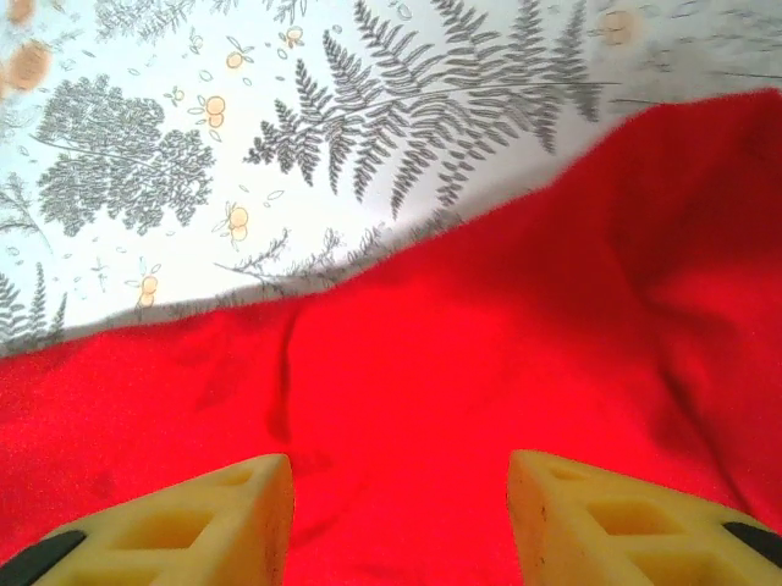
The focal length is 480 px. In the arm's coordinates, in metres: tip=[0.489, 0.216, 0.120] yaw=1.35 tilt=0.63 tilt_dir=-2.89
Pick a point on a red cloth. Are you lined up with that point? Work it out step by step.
Red cloth: at (595, 324)
Going straight down, the gripper lands at: (473, 413)
Offset right in the image ≈ 0.043 m
Offset up in the image ≈ 0.031 m
Image right, in the arm's axes = (cos(yaw), sin(yaw)) = (cos(1.35), sin(1.35)) = (0.219, 0.976)
Image up, in the arm's axes = (-sin(yaw), cos(yaw)) = (-0.976, 0.219)
Move = offset right × image right + offset up × image up = 0.043 × (0.219, 0.976) + 0.031 × (-0.976, 0.219) = (-0.021, 0.049) m
New position = tip + move = (0.489, 0.216) + (-0.021, 0.049) = (0.468, 0.265) m
Distance to move = √((-0.021)² + 0.049²) = 0.053 m
Lined up (within 0.02 m)? 0.053 ≥ 0.02, so no
